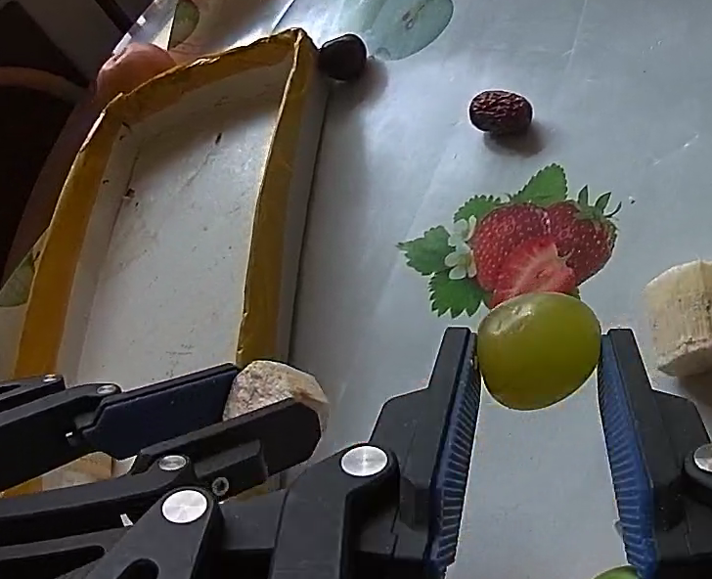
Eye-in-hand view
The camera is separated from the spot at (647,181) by 0.222 meters.
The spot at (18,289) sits 0.412 meters from the camera.
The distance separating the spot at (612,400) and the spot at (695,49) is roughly 0.214 meters.
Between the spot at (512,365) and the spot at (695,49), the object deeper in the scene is the spot at (695,49).
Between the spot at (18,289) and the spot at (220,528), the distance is 0.414 meters.
